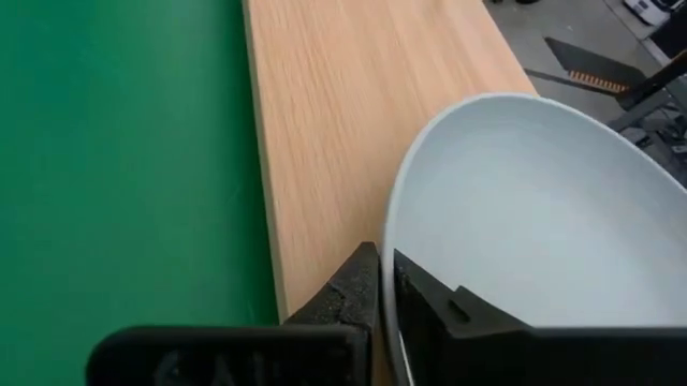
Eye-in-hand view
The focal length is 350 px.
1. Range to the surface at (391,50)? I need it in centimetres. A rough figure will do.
Looks like 19 centimetres.
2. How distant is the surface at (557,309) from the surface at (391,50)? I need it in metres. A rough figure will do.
Looks like 0.15 metres.
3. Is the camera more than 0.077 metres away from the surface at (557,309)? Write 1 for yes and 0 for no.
1
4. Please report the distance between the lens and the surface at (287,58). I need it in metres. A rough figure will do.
Maybe 0.16 metres.
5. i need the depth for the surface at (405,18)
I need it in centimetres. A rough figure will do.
Depth: 21 centimetres.
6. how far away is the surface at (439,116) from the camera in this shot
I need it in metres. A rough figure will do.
The camera is 0.13 metres from the surface at (439,116).
